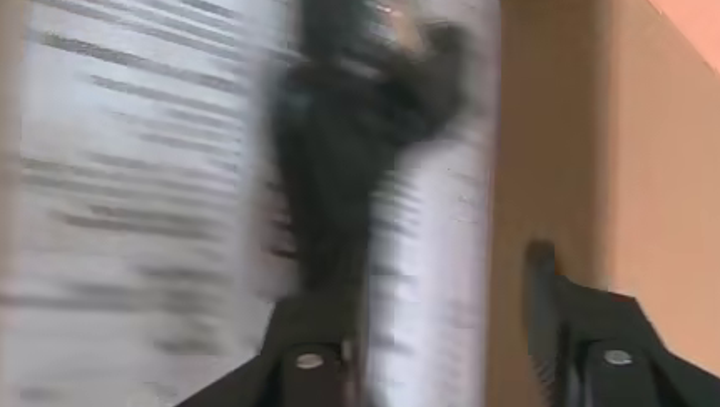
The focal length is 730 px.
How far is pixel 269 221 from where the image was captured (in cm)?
22.2

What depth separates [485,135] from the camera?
0.273m

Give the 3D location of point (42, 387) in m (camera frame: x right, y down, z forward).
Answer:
(-0.077, 0.045, 0.180)

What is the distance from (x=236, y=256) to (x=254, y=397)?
0.111 metres

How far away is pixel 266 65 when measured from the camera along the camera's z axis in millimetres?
227

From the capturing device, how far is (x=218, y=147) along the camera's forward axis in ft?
0.705

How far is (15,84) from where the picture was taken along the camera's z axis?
0.602ft

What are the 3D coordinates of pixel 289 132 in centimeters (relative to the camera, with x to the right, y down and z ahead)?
(-2.0, -2.1, 22.1)

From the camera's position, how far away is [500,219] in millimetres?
267

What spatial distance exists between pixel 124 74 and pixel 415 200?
101 millimetres

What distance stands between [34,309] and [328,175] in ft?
0.278

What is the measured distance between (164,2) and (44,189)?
6.2 centimetres

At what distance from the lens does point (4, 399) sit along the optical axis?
6.87 inches

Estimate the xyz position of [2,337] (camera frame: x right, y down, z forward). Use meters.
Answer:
(-0.084, 0.032, 0.176)

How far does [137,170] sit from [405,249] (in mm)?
90

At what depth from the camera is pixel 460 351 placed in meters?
0.254

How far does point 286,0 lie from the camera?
23.3 centimetres
